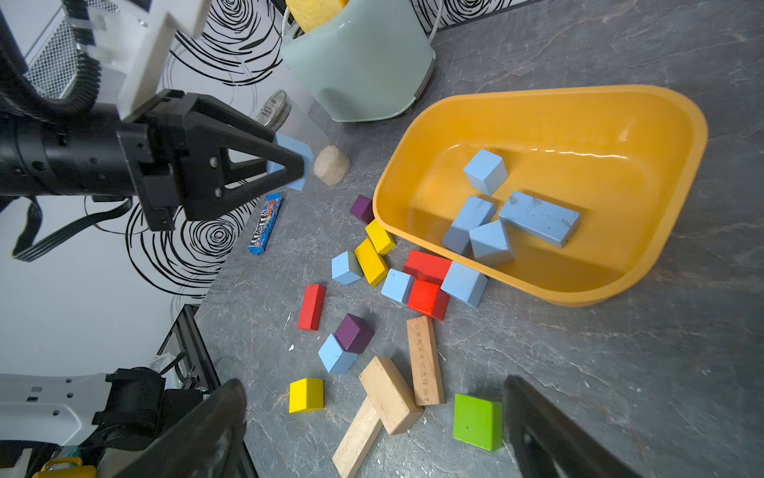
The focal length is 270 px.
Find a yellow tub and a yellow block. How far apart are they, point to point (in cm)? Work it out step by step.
Yellow tub: at (601, 150), depth: about 24.4 cm
Yellow block: at (306, 390), depth: about 31.4 cm
Difference in the image plane: about 37.5 cm
Depth difference = 31.4 - 24.4 = 7.0 cm
Straight-line distance = sqrt(difference in the image plane^2 + depth difference^2) = sqrt(37.5^2 + 7.0^2) = 38.1 cm
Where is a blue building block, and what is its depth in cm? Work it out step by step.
Location: (545, 220)
Opposite edges: (531, 234), (546, 201)
Span in pixels = sqrt((546 - 531)^2 + (234 - 201)^2) = 36 px
Real span: about 3.2 cm
Distance from the camera = focal length * real span / span in pixels = 270 * 3.2 / 36 = 24.0 cm
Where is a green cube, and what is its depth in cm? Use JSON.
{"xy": [476, 414], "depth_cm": 20.6}
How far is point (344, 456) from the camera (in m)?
0.27
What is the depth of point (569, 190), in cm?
25.2
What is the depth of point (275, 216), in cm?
57.7
